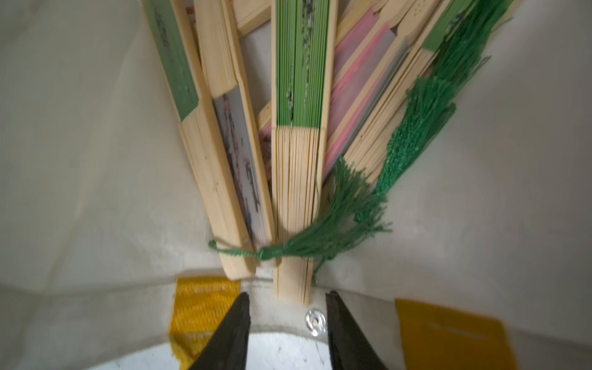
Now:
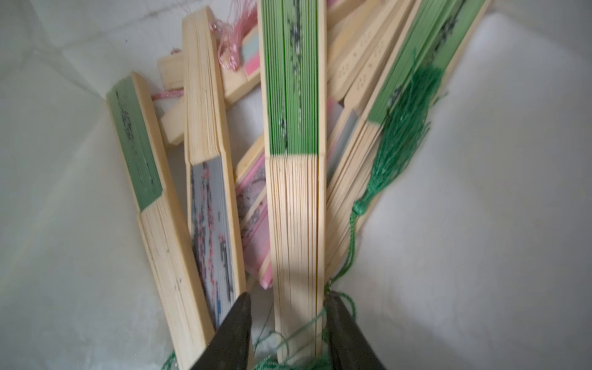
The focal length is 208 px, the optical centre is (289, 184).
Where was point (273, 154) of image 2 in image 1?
moved
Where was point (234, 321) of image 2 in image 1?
on the gripper
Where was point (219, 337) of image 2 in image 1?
on the gripper
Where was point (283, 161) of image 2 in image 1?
moved
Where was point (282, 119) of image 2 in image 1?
moved
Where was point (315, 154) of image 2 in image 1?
moved
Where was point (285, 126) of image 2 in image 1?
moved
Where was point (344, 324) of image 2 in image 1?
on the gripper
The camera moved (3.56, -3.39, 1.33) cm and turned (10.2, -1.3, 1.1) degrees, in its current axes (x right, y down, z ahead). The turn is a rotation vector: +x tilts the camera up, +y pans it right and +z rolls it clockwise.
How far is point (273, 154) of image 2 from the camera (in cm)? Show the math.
Match in image 1: it moved, so can't triangulate
Depth ≈ 10.3 cm
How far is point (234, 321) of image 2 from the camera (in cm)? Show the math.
Match in image 1: it moves with the camera, so can't triangulate
Depth ≈ 7.5 cm
